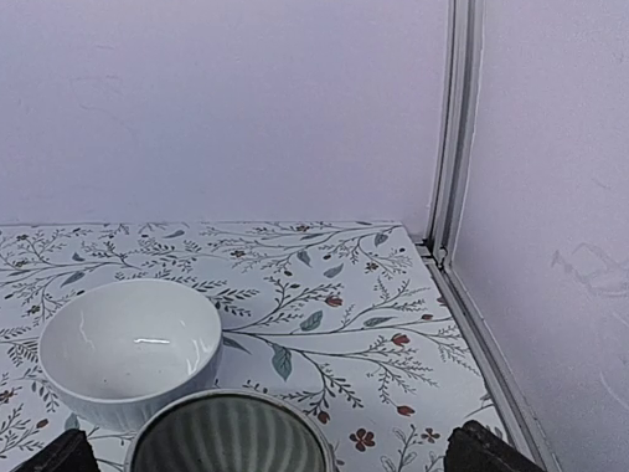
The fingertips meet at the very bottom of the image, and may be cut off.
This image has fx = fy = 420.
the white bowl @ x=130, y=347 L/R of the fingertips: Left.
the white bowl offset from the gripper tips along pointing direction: 16.5 cm.
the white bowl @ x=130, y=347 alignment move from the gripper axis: Left 9.8 cm; down 10.6 cm.
